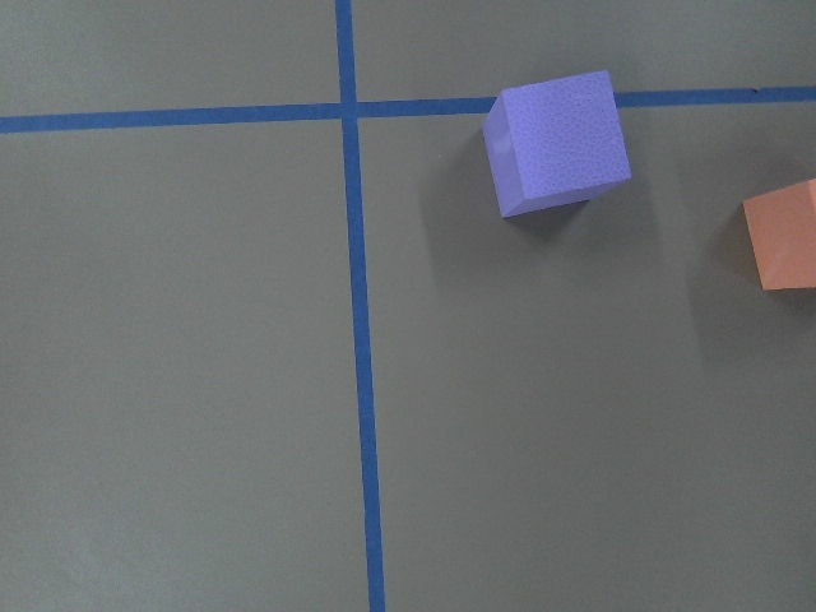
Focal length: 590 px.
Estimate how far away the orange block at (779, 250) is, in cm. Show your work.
Actual size ~ 6.3 cm
Edge pixels: (779, 189), (779, 290)
Size in pixels = 290 - 189 = 101 px
Depth = focal length * actual size / size in pixels = 590 * 6.3 / 101 = 36.8 cm
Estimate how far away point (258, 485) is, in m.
0.367
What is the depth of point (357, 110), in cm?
37.4
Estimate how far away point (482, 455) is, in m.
0.375
